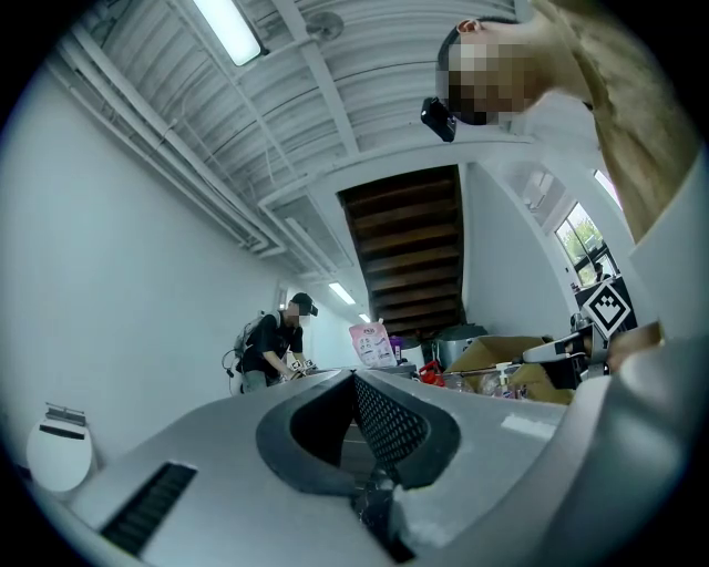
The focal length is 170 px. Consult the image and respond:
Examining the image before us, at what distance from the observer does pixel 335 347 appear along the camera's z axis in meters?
3.816

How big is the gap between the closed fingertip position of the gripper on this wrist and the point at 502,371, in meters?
0.631

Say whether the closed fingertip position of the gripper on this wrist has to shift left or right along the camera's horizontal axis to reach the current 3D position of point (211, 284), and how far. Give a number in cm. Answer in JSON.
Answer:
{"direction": "left", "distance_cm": 156.4}

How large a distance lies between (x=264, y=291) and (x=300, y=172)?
1630 mm

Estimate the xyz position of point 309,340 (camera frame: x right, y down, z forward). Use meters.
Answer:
(-0.861, 1.005, 2.976)

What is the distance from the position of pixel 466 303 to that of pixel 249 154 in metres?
3.378

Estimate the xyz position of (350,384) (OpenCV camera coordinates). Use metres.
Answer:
(-0.004, 0.063, 0.098)

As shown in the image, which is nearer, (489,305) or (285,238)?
(489,305)

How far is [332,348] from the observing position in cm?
371.4

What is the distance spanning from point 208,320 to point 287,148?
1.899 meters

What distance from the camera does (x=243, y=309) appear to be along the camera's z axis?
1.839 m

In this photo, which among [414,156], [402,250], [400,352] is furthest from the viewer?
[402,250]

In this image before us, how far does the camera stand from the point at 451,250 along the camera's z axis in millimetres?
1920

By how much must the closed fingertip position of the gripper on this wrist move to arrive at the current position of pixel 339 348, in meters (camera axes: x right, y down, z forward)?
(-0.417, 1.475, 3.882)

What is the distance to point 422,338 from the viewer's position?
2.494 meters

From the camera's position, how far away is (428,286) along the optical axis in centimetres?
229.8

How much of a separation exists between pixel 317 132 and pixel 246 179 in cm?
94.5

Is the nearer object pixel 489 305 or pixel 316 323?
pixel 489 305

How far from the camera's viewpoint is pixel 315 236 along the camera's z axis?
7.945 feet

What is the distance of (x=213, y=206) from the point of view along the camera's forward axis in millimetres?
1401

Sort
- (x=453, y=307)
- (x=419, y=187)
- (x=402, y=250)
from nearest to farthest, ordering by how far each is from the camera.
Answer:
(x=419, y=187) → (x=402, y=250) → (x=453, y=307)

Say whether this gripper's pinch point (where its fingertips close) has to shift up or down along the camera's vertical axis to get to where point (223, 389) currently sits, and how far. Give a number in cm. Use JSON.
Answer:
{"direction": "down", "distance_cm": 102.9}

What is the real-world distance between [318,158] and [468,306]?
109.21 inches

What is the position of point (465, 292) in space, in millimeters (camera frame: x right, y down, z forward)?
(1681, 99, 2313)

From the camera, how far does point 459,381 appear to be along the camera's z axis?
0.666 metres

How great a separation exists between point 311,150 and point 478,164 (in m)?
1.630

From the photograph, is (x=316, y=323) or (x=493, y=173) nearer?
(x=493, y=173)
